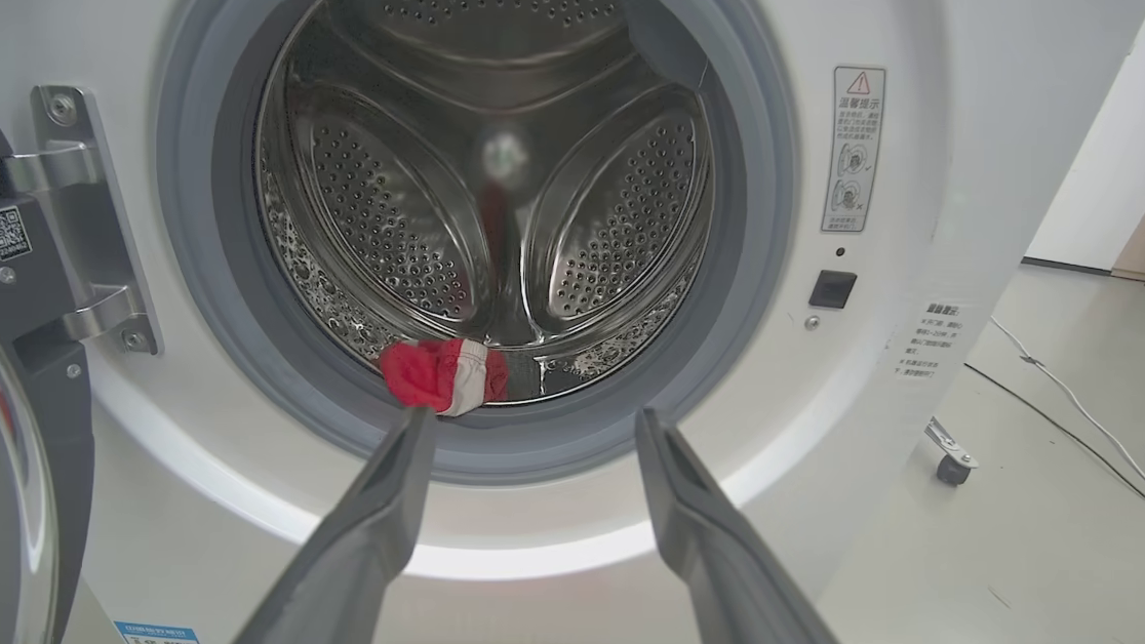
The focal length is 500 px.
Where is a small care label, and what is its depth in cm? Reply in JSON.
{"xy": [861, 81], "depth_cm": 22.5}
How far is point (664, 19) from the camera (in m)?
0.222
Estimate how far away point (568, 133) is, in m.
0.505
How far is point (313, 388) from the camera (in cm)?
30.2
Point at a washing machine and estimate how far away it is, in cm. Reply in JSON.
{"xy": [674, 184], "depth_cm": 52.8}
